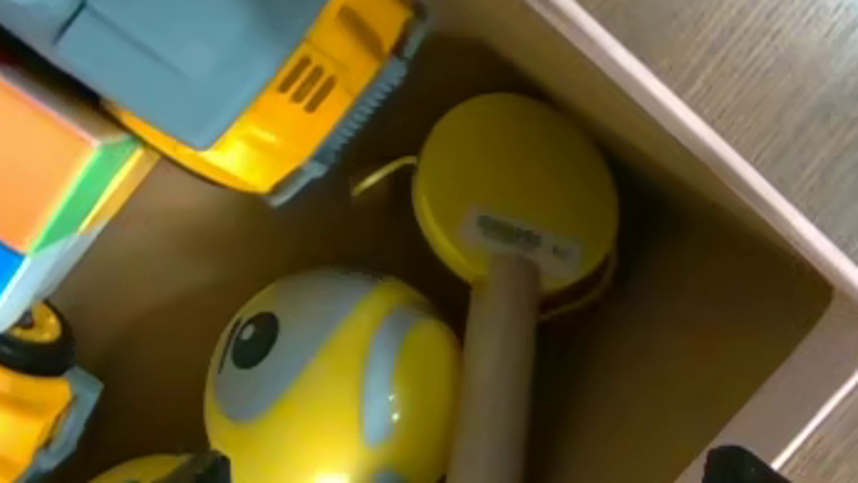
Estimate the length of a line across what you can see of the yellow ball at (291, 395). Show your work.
Real span ≈ 5.1 cm
Endpoints: (206, 385), (450, 416)
Apparent span = √((450 − 206)² + (416 − 385)²) = 246 px
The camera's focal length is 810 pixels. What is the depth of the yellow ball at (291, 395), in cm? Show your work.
Distance from the camera = focal length × real span / apparent span = 810 × 5.1 / 246 = 16.8 cm
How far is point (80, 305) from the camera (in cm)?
20.3
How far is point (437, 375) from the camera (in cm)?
16.9
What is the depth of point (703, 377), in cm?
14.9
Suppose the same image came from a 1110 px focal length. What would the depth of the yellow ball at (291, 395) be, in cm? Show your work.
Distance from the camera = focal length × real span / apparent span = 1110 × 5.1 / 246 = 23.0 cm
